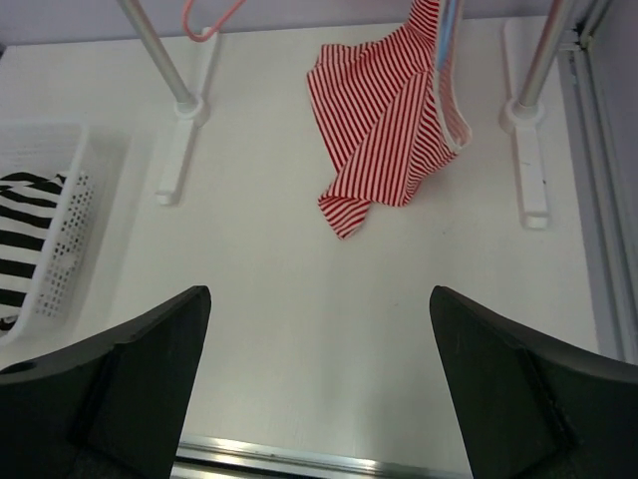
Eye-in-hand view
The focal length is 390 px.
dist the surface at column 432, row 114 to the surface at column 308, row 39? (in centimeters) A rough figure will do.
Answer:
Looks like 44 cm.
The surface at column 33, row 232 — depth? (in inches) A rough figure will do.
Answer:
21 in.
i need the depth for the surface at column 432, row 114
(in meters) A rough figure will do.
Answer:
The surface at column 432, row 114 sits about 0.38 m away.
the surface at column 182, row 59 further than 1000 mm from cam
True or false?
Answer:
false
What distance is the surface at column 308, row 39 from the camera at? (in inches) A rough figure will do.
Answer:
It's 28 in away.
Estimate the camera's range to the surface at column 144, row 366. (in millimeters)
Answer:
The depth is 96 mm.
